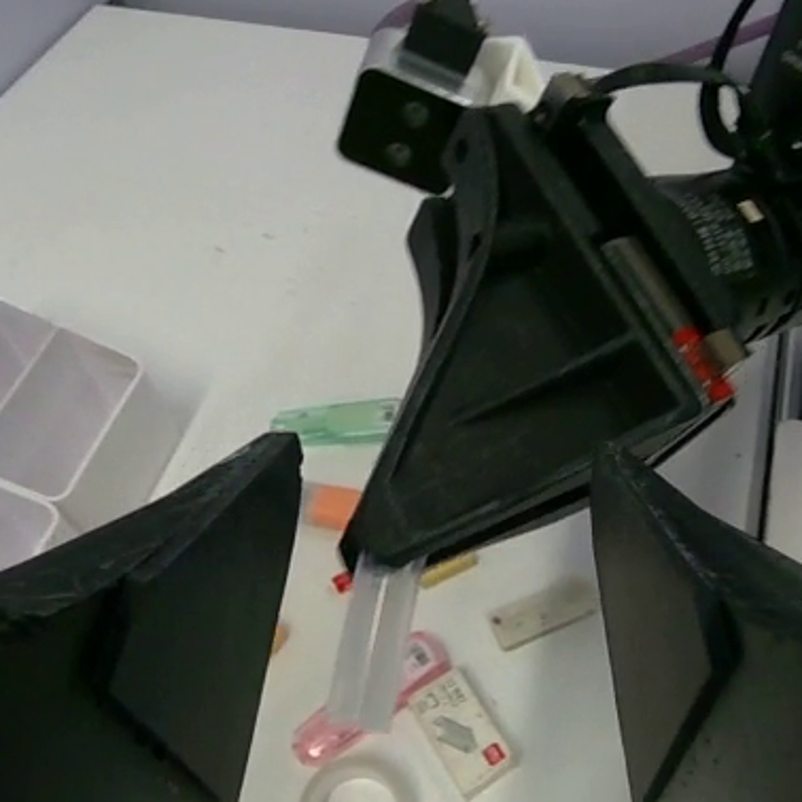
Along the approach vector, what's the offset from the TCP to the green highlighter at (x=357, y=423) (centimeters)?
Around 21.5 centimeters
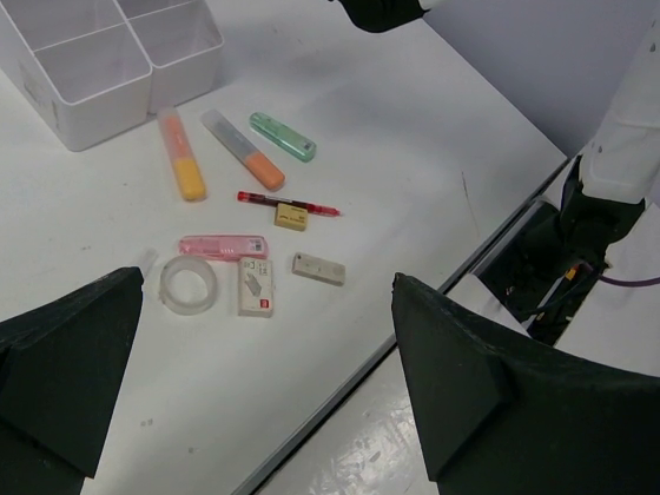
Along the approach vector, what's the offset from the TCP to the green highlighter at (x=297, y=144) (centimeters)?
Around 33.4 centimeters
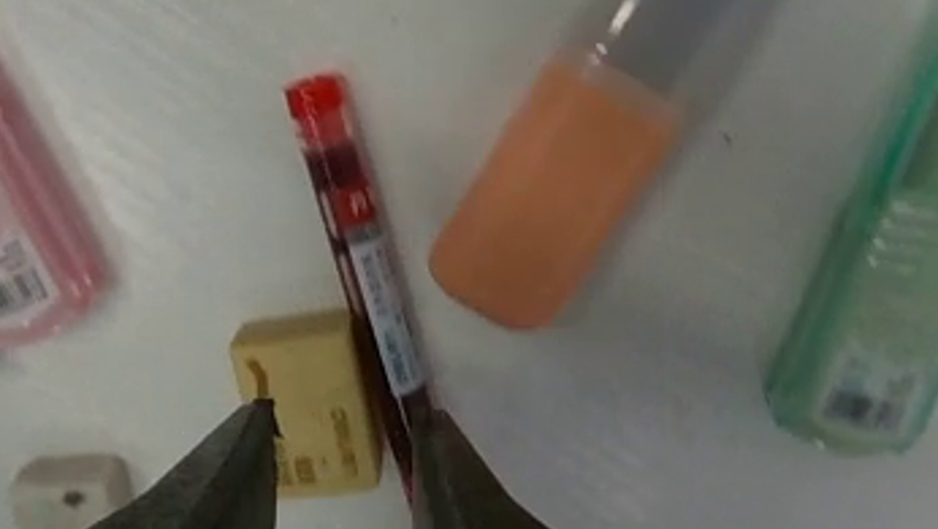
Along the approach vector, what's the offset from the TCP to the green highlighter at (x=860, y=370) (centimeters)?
Around 2.6 centimeters
